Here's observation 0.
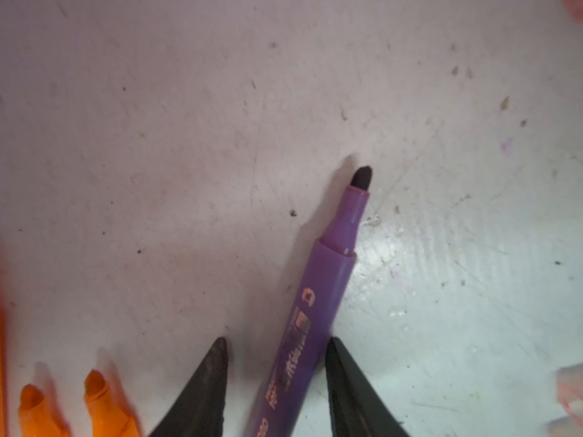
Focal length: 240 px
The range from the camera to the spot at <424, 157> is 86 mm.
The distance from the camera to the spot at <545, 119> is 86 mm.
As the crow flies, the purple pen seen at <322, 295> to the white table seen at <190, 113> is 70 mm.
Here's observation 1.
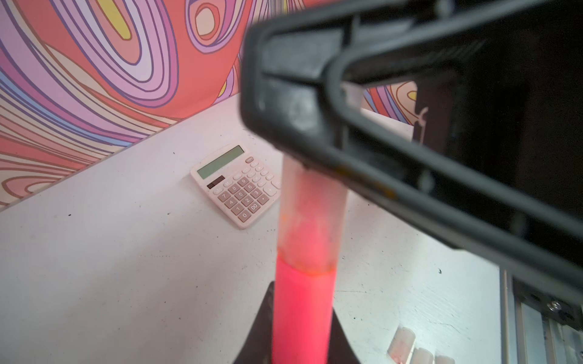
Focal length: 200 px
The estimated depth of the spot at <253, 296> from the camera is 273 mm.
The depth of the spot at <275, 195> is 370 mm.
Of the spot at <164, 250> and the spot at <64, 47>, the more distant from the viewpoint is the spot at <64, 47>.
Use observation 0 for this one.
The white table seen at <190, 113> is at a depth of 78 mm.
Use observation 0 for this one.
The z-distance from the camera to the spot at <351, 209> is 78 mm.
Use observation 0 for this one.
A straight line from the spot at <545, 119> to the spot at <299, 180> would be 84 mm long.
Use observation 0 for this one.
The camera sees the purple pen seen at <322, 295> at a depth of 80 mm.
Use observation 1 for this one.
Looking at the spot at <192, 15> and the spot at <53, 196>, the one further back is the spot at <192, 15>.
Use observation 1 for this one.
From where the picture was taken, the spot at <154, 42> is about 455 mm away.
